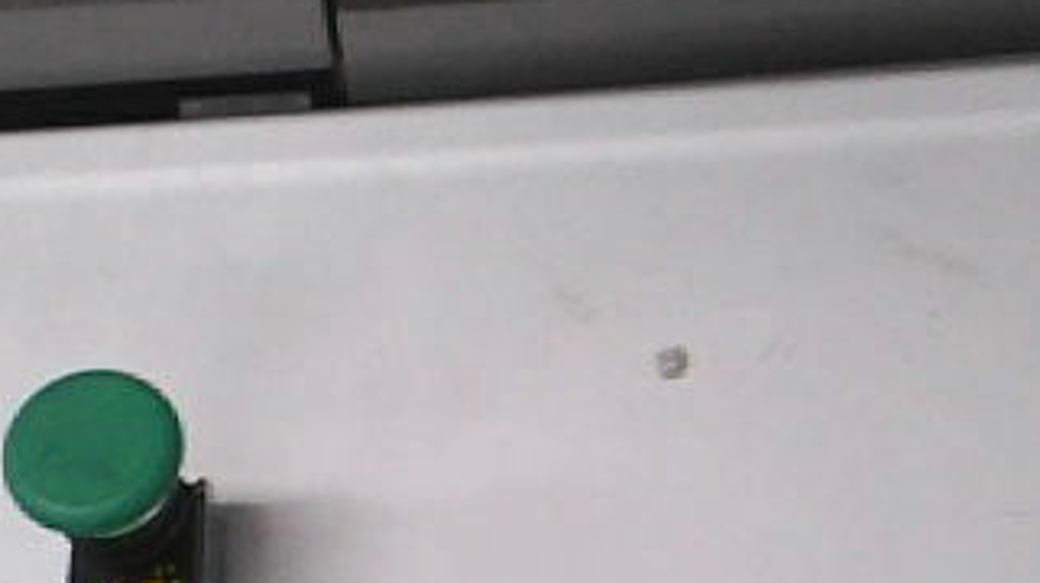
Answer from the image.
60 mm of clearance, enough for the green button? Yep.
